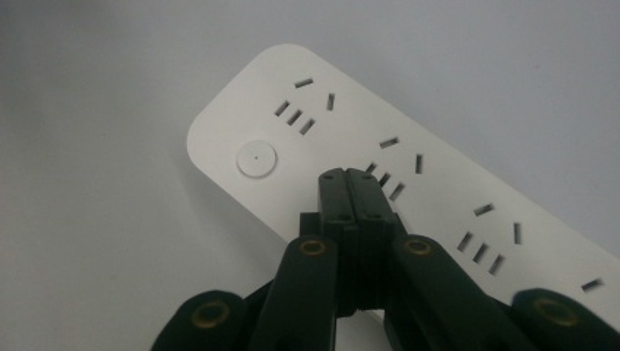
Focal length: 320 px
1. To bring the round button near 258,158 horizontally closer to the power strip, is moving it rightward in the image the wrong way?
no
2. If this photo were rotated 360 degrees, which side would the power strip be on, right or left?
right
